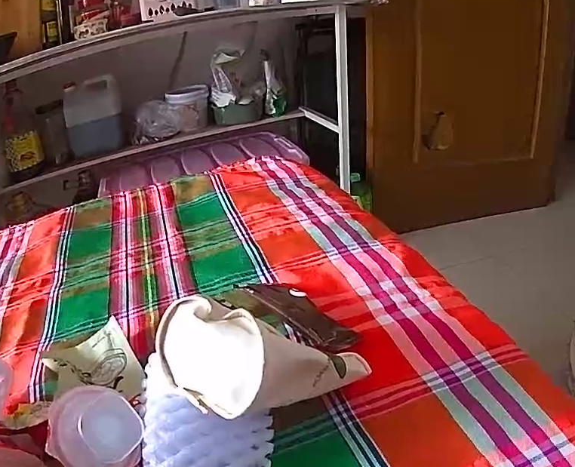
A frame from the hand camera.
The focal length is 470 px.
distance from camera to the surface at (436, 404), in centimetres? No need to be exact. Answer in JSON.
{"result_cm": 20}

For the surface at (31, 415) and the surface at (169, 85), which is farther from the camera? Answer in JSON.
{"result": "surface at (169, 85)"}

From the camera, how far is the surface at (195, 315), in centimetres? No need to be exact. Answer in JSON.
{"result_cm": 16}

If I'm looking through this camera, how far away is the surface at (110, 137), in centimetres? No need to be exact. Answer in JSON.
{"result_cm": 120}

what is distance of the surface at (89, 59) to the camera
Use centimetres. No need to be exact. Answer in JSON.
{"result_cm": 120}

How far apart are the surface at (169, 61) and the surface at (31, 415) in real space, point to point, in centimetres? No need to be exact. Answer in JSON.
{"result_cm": 131}

